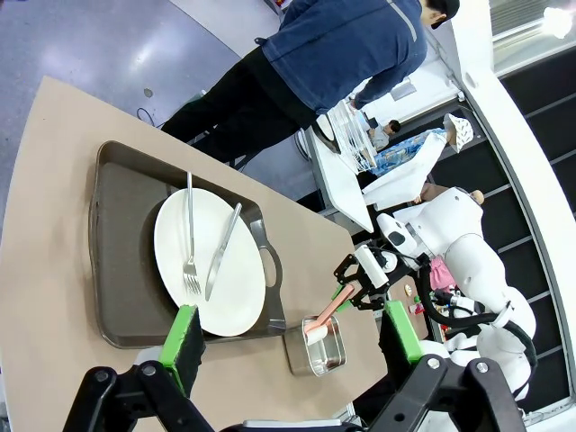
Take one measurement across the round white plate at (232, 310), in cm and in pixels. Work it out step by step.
True size ~ 25.1 cm
Edges: (174, 193), (243, 331)
Size in pixels = sqrt((243 - 174)**2 + (331 - 193)**2) = 154 px
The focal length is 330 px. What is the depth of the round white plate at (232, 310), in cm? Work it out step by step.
Depth = focal length * true size / size in pixels = 330 * 25.1 / 154 = 53.8 cm
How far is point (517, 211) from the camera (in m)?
3.415
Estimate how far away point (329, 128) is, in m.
1.732
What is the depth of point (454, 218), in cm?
55.1
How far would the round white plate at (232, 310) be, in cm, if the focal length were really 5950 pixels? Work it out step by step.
Depth = focal length * true size / size in pixels = 5950 * 25.1 / 154 = 969.8 cm
